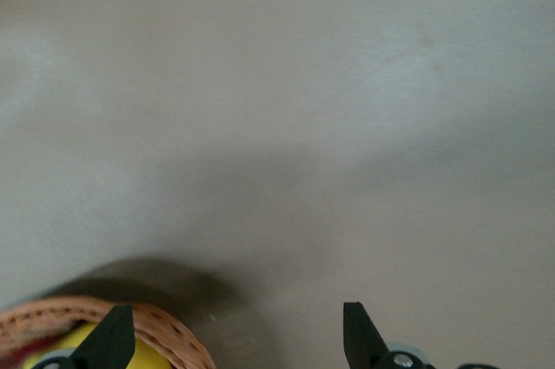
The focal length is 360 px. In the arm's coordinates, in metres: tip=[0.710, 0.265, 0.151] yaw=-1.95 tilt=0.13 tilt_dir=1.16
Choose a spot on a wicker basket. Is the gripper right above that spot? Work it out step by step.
Wicker basket: pixel (48, 317)
Where the gripper would land: (270, 227)
Error right in the image ~ -0.169 m
Error up in the image ~ -0.058 m
Image right, in the arm's axes = (cos(yaw), sin(yaw)) = (cos(-1.95), sin(-1.95)) = (-0.370, -0.929)
Image up, in the arm's axes = (-sin(yaw), cos(yaw)) = (0.929, -0.370)
Move = error right * image right + error up * image up = -0.169 * (-0.370, -0.929) + (-0.058) * (0.929, -0.370) = (0.009, 0.178) m
Target = tip + move = (0.710, 0.265) + (0.009, 0.178) = (0.719, 0.443) m
Distance to move = sqrt(0.009**2 + 0.178**2) = 0.178 m
Lined up (within 0.02 m)? 0.178 >= 0.02, so no
